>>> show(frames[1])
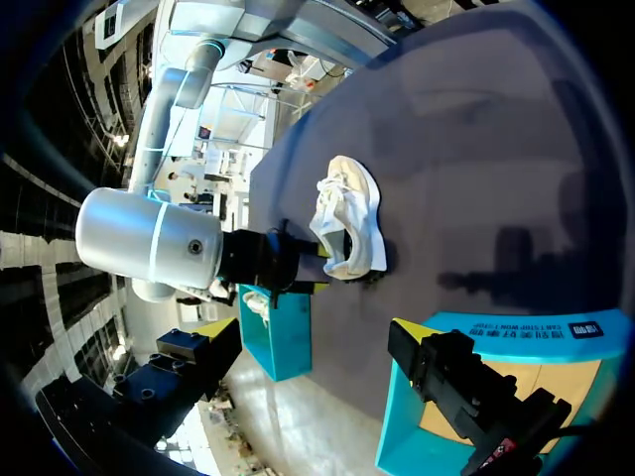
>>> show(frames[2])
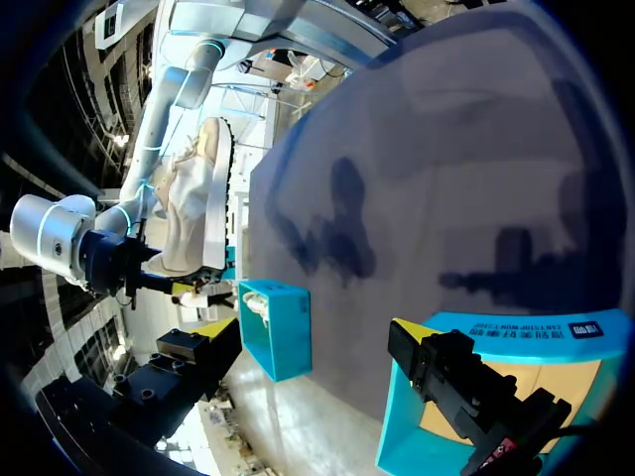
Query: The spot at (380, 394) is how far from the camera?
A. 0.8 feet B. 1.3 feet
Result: B
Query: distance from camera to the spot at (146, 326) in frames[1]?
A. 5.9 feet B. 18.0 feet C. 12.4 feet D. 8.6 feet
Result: B
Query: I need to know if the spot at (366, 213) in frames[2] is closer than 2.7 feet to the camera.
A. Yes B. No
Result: A
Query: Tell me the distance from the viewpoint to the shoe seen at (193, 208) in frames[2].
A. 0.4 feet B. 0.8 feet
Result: B
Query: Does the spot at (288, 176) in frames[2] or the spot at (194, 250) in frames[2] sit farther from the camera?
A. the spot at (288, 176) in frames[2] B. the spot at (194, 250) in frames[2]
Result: A
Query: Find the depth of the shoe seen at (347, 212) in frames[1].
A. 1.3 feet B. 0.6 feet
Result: A
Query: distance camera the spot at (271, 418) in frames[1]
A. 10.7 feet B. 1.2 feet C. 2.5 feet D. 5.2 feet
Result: A
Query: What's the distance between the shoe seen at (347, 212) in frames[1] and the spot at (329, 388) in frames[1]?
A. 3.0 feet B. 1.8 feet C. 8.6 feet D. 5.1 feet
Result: B
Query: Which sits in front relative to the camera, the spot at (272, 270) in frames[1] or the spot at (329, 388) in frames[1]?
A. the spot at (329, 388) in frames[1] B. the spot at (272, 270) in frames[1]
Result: B
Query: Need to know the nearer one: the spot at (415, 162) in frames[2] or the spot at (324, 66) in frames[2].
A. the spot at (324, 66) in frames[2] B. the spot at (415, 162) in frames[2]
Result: B
